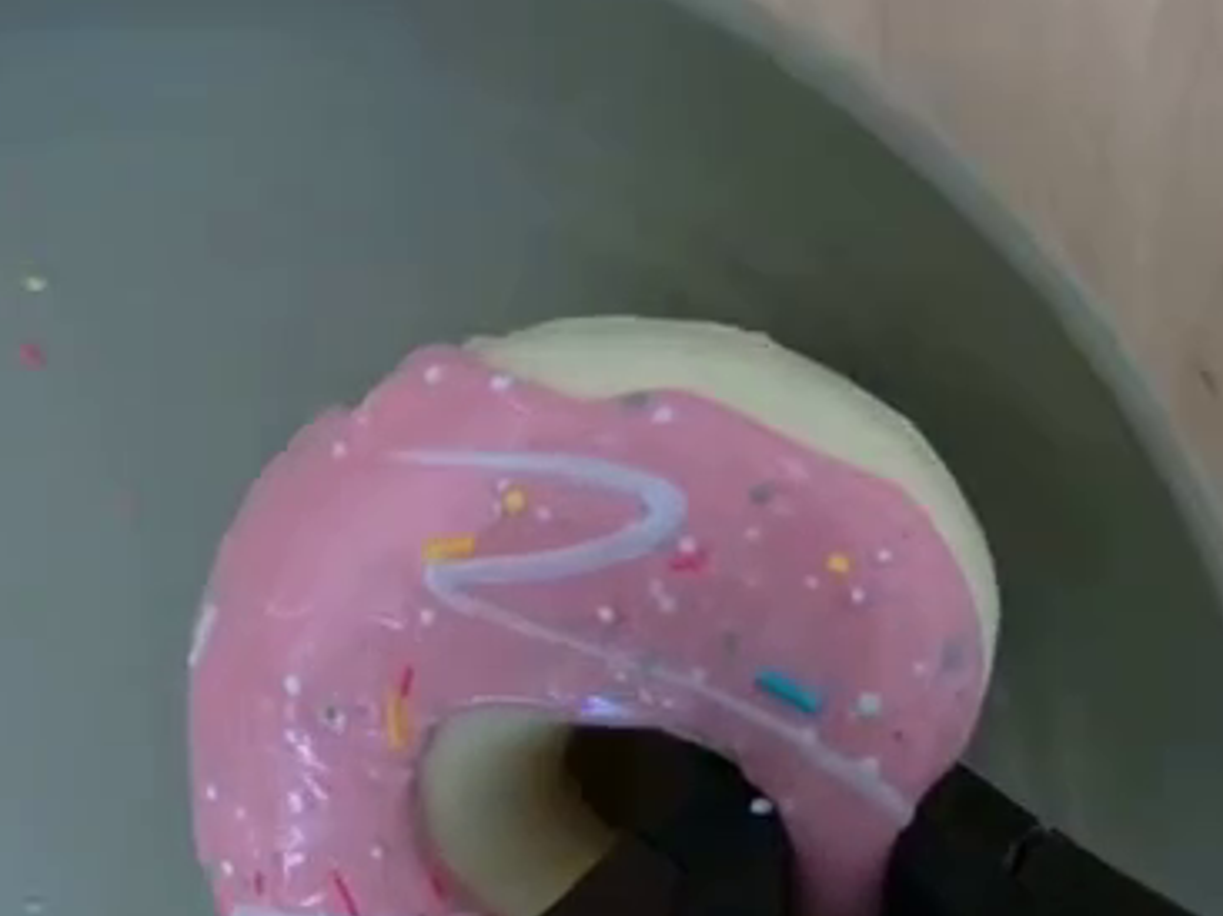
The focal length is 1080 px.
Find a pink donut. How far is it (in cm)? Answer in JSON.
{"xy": [589, 559], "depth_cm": 7.7}
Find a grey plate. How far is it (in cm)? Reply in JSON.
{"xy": [329, 155], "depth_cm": 9.5}
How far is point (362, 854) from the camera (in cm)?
8.6
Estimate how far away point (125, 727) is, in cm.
11.5
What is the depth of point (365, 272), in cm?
9.9
